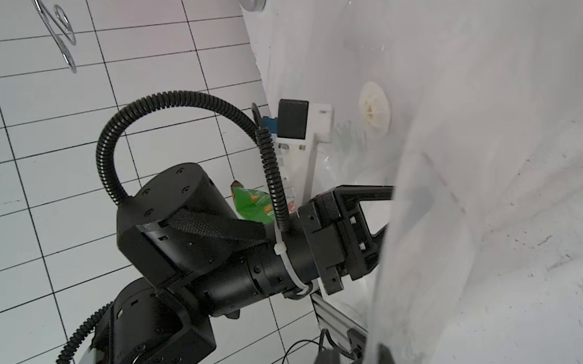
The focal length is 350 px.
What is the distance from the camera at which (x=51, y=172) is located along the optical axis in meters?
0.708

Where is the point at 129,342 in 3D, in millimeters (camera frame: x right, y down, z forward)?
(-113, 108, 287)

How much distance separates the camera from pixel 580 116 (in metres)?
0.161

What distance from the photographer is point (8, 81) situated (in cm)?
70.1

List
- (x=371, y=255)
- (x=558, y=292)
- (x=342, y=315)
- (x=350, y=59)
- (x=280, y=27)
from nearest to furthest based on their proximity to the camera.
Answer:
(x=558, y=292)
(x=371, y=255)
(x=350, y=59)
(x=280, y=27)
(x=342, y=315)

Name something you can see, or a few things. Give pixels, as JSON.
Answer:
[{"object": "raised sheet", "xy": [491, 124]}]

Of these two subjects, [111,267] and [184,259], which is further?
[111,267]

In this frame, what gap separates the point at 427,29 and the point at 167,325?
289mm

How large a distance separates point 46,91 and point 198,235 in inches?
23.84

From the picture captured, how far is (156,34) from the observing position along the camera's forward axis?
0.753m

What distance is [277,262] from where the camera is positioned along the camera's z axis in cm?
28.5

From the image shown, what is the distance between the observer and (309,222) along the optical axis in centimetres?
25.5

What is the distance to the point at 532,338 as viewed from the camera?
0.770ft

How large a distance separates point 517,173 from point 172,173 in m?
0.252

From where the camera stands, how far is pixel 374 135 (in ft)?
1.226

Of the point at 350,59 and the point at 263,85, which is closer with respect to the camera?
the point at 350,59

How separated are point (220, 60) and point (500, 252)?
683mm

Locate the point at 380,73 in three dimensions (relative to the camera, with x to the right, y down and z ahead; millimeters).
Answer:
(89, -100, 331)
